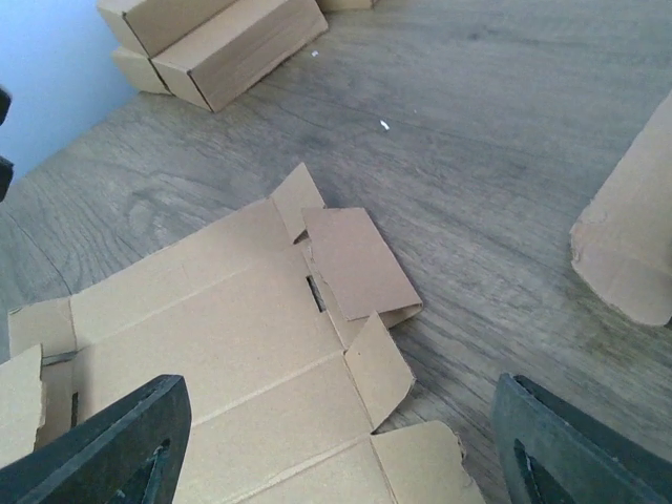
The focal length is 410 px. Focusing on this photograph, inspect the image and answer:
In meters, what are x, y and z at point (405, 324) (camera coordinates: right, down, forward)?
(0.041, 0.042, 0.235)

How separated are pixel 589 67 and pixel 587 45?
0.108 ft

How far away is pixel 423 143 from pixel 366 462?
0.768 feet

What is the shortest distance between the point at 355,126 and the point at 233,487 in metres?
0.289

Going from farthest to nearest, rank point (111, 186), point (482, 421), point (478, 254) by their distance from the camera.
1. point (111, 186)
2. point (478, 254)
3. point (482, 421)

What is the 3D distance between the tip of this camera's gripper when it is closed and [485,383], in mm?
134

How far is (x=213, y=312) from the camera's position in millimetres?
283

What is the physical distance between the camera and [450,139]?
0.318 metres

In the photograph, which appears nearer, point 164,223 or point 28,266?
point 164,223

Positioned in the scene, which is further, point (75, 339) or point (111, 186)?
point (111, 186)

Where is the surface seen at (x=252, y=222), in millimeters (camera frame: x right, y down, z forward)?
(-65, -24, 328)

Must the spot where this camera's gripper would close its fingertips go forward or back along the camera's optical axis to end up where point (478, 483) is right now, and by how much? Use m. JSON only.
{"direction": "forward", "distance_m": 0.084}

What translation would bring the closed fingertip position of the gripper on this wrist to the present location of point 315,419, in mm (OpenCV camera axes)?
(-11, 55, 123)

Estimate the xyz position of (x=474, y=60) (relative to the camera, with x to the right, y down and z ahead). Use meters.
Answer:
(0.129, -0.176, 0.373)

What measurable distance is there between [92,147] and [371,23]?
0.369 metres

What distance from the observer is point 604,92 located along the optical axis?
0.299m

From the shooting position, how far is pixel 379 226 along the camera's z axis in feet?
0.938

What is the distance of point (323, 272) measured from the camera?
0.255 m

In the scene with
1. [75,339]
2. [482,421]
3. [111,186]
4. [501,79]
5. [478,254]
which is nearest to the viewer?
[482,421]

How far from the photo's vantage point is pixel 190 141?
0.437m

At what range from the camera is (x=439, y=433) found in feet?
0.641

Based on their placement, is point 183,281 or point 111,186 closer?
point 183,281

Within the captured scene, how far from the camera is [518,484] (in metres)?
0.087

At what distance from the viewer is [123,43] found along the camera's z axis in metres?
0.501

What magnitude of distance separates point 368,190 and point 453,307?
11.8 cm

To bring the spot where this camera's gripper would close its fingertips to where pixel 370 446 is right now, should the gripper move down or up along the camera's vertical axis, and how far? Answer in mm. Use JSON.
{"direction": "down", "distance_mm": 62}

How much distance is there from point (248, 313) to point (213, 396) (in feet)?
0.185
